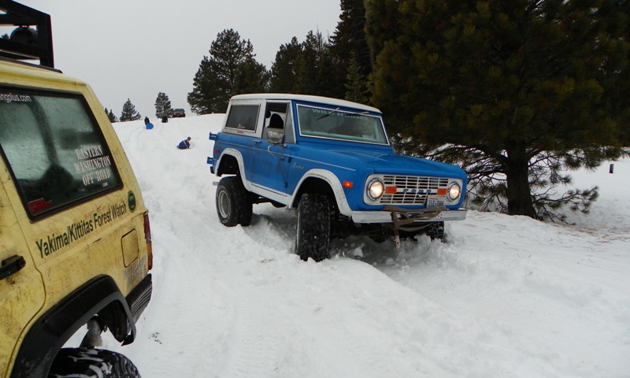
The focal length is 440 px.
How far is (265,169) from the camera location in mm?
6125

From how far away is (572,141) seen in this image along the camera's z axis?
762 centimetres

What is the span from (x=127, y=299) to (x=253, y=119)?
4.63m

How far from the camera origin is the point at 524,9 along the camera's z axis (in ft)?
24.6

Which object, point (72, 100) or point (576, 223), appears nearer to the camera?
point (72, 100)

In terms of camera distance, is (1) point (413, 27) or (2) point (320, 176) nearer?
(2) point (320, 176)

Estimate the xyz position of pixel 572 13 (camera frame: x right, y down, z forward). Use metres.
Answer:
(4.25, -2.88, 7.20)

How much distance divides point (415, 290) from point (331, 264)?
0.96 m

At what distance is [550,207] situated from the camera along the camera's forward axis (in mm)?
9531

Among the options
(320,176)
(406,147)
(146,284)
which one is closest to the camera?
(146,284)

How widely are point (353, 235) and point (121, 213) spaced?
3.22m

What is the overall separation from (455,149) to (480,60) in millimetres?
2117

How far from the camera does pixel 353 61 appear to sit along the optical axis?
2381 cm

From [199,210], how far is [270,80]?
4236 cm

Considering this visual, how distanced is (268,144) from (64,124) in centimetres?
406

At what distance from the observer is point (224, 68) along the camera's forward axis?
166 feet

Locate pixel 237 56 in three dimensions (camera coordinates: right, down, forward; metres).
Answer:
(-8.99, -15.38, 50.69)

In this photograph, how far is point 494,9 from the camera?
24.6 feet

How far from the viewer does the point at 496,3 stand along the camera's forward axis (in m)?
7.47

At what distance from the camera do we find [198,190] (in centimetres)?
966

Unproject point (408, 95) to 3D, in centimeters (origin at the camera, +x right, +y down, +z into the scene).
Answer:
(181, -181, 848)

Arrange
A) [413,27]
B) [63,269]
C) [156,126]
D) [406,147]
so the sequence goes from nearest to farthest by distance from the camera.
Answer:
[63,269] < [413,27] < [406,147] < [156,126]

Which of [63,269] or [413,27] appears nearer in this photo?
[63,269]
